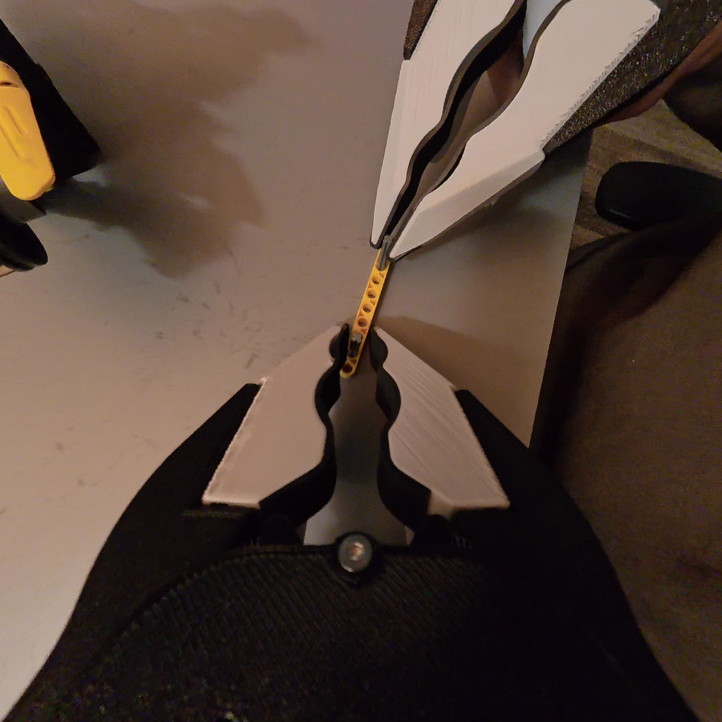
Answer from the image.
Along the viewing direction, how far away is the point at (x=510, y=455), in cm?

7.4 cm.

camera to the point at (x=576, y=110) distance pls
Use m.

0.098 m.

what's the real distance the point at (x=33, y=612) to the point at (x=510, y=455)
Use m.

0.183 m.

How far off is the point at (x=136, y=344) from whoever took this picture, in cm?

14.3 cm.

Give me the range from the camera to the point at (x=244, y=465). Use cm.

7.1 cm.

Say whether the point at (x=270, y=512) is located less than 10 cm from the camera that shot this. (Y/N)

Y.

